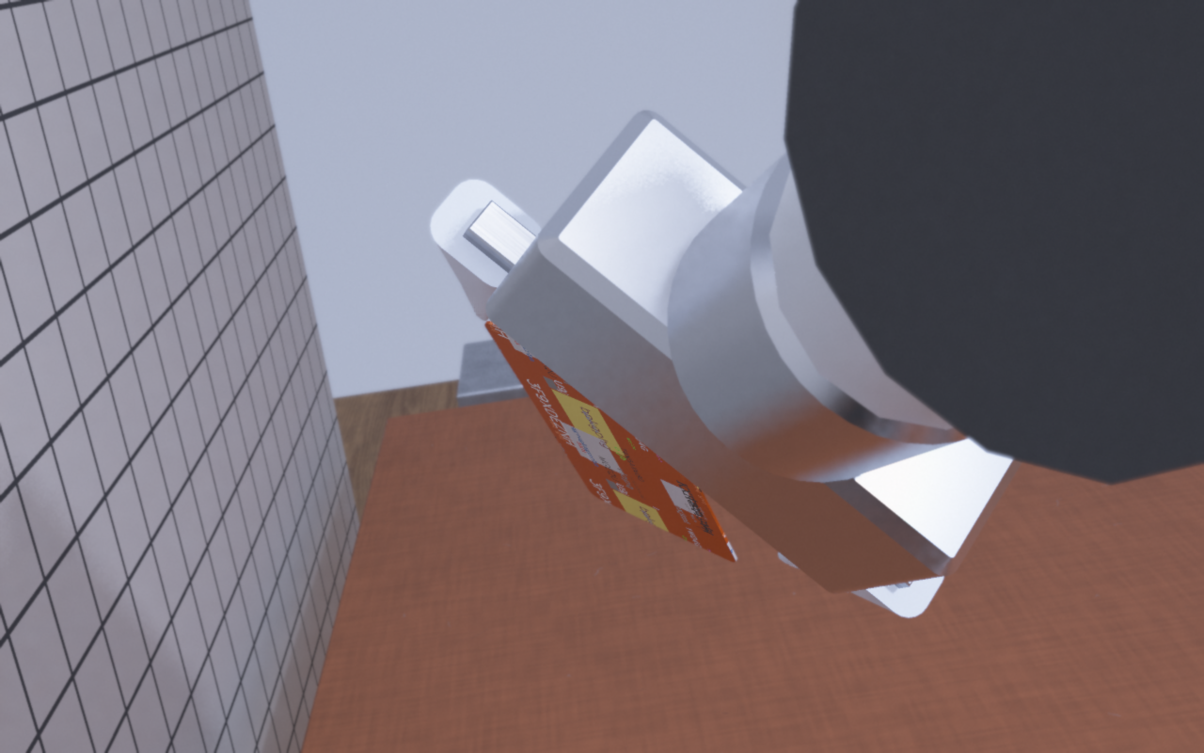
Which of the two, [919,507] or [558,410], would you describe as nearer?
[919,507]

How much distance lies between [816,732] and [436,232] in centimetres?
48.3

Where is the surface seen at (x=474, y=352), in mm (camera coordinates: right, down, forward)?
(-259, -49, 2881)

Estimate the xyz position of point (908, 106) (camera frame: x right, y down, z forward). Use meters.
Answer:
(0.032, -0.028, 0.147)

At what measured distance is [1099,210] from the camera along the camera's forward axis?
13.3 cm

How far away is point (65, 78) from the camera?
694mm

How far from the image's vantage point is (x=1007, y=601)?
81.8cm

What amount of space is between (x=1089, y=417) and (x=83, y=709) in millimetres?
548

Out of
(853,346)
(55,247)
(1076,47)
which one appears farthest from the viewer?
(55,247)

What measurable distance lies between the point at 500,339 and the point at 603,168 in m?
0.109

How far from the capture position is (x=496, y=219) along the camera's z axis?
0.310m

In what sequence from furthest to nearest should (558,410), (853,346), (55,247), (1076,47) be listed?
1. (55,247)
2. (558,410)
3. (853,346)
4. (1076,47)

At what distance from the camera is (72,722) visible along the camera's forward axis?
0.586 m

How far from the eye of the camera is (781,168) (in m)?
0.222

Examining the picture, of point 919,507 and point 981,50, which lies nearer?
point 981,50

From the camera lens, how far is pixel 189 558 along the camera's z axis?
2.559 ft

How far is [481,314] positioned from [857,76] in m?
0.208

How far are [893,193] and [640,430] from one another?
15.3 centimetres

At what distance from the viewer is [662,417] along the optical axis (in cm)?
28.6

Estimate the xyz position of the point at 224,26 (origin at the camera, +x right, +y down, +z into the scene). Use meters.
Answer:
(-0.283, -0.262, 1.065)

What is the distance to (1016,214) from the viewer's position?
0.140 m

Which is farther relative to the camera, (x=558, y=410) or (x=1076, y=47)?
(x=558, y=410)

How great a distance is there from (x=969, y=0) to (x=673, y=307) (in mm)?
120
